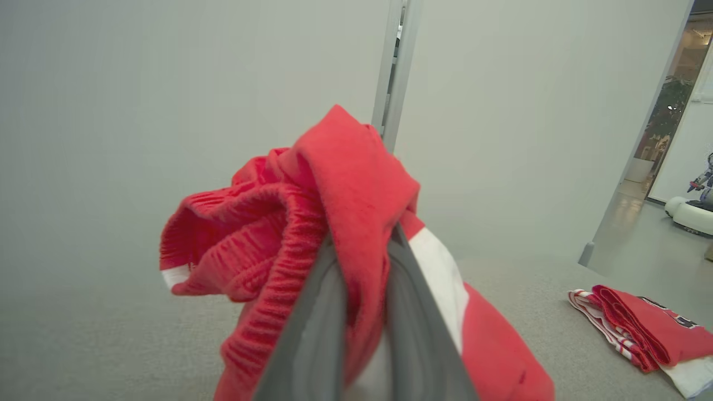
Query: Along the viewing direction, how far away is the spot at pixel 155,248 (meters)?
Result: 0.655 meters.
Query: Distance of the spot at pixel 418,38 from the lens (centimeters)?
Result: The depth is 67.0 centimeters.
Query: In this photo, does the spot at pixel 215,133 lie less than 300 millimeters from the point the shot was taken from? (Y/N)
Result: N
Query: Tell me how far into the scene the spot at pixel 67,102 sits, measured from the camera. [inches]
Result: Roughly 20.1 inches.
